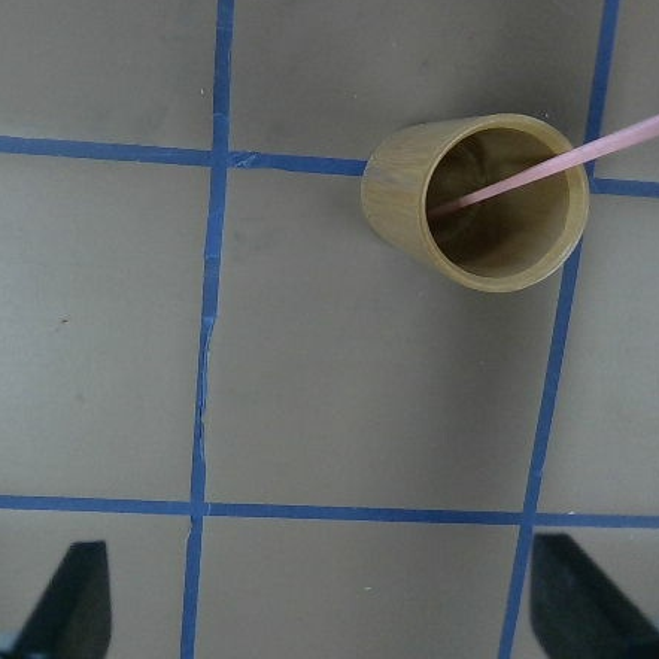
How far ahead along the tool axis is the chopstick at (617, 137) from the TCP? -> Around 14.1cm.
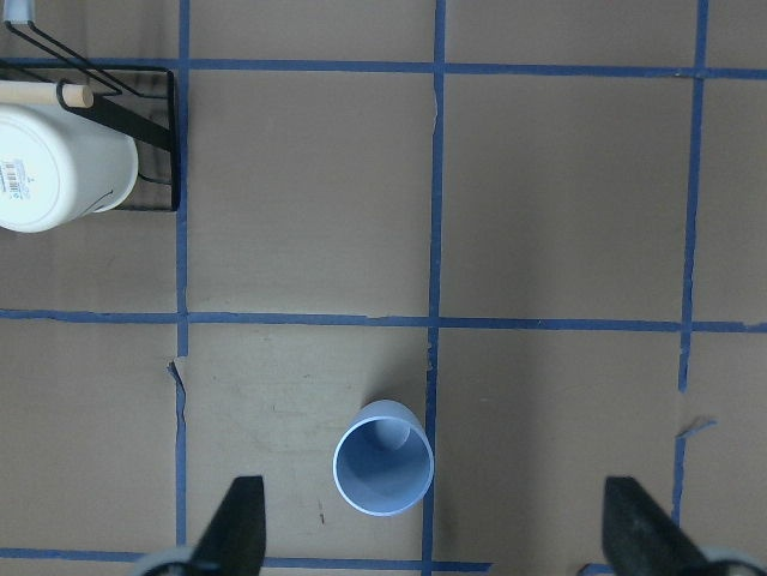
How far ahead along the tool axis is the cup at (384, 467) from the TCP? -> Around 34.2cm.
